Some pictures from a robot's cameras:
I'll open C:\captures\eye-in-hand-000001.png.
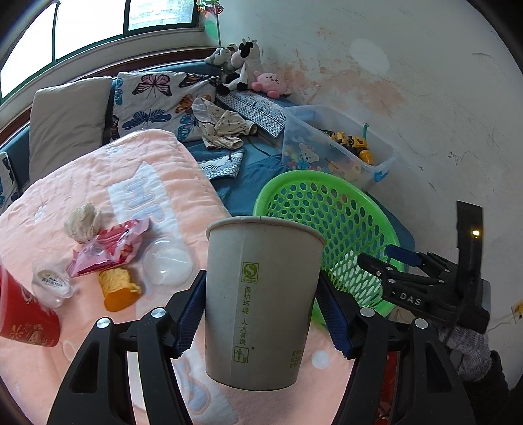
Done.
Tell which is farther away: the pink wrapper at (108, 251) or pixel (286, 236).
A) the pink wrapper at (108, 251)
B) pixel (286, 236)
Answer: A)
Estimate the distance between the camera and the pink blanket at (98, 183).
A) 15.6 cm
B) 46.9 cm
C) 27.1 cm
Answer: C)
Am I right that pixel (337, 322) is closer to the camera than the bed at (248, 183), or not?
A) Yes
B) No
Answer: A)
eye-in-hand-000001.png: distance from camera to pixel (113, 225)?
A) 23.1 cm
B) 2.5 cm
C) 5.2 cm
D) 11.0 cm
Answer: A)
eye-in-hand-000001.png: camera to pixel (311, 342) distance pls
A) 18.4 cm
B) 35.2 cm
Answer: A)
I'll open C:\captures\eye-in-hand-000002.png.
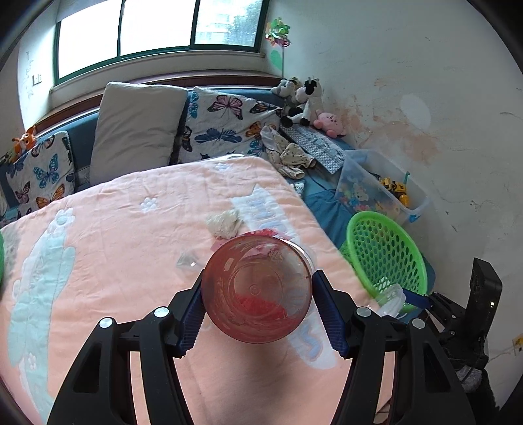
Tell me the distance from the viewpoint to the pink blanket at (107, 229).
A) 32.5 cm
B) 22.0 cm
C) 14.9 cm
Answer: A)
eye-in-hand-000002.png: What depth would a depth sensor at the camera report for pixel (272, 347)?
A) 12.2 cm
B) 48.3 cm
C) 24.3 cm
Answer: C)
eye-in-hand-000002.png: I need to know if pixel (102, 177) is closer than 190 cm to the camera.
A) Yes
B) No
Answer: A)
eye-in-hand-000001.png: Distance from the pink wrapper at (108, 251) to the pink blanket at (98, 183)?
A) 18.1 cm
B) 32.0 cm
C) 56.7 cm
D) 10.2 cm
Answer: A)
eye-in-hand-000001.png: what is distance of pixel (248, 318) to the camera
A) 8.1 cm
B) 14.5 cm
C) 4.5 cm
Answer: A)
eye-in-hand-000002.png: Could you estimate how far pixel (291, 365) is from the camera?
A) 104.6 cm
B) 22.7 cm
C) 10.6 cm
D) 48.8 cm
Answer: B)
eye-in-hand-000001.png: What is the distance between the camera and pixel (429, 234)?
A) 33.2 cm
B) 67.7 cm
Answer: B)
